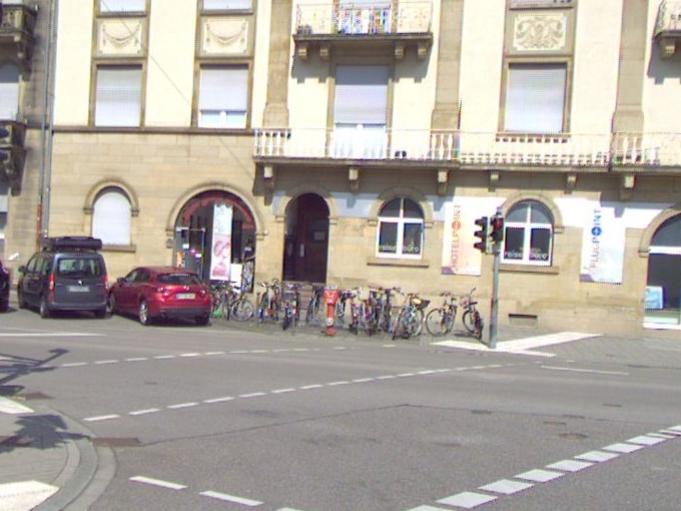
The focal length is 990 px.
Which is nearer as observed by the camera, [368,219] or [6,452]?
[6,452]

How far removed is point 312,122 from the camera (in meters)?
31.0

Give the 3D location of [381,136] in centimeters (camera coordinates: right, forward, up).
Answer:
(108, 2995, 331)

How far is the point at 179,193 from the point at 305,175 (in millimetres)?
4043

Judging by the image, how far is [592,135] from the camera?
29845mm

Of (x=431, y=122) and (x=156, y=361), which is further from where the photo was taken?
(x=431, y=122)

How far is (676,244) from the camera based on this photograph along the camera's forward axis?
30084 millimetres

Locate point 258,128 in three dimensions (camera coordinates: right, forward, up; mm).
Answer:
(-2511, 30311, 3671)

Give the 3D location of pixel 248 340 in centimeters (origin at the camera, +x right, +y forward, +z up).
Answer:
(-202, 2177, -178)

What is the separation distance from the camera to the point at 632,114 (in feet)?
98.5

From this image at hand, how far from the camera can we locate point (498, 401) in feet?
43.2

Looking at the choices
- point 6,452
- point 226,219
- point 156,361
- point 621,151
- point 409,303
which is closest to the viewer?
point 6,452

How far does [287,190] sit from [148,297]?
24.3 ft

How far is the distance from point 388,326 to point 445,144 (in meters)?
5.92

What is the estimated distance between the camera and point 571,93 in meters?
30.3

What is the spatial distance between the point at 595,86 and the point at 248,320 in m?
11.9

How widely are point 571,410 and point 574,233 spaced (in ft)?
59.3

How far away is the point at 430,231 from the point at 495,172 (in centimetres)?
243

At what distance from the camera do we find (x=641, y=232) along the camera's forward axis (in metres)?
30.0

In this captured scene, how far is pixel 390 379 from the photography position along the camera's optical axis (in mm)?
15143

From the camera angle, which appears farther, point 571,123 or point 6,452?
point 571,123

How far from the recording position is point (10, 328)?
2088 cm

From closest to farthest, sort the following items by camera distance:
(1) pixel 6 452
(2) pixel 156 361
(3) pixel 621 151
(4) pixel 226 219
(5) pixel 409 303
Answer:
1. (1) pixel 6 452
2. (2) pixel 156 361
3. (5) pixel 409 303
4. (3) pixel 621 151
5. (4) pixel 226 219
